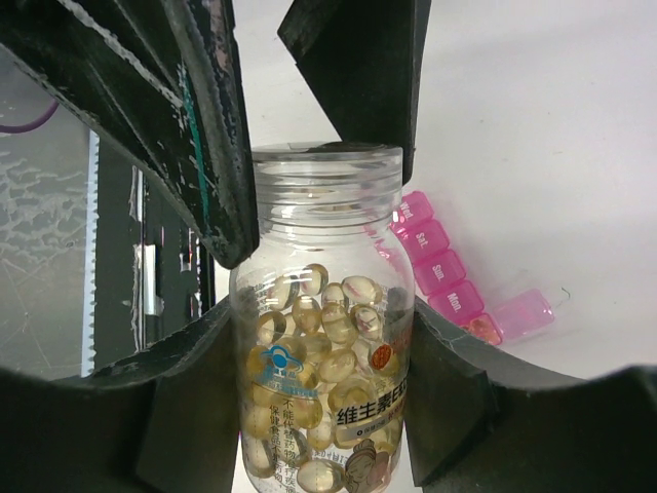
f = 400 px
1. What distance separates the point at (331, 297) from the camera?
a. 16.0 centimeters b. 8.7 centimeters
b. 8.7 centimeters
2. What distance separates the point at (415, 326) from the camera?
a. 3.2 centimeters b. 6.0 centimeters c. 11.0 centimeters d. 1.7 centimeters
c. 11.0 centimeters
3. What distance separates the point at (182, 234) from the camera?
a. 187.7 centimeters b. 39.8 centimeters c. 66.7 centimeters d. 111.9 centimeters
b. 39.8 centimeters
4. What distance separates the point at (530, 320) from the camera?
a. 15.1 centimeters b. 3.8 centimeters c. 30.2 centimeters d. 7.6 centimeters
c. 30.2 centimeters
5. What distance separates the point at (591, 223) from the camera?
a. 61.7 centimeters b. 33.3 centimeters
b. 33.3 centimeters
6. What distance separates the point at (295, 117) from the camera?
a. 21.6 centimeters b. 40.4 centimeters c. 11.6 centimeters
b. 40.4 centimeters
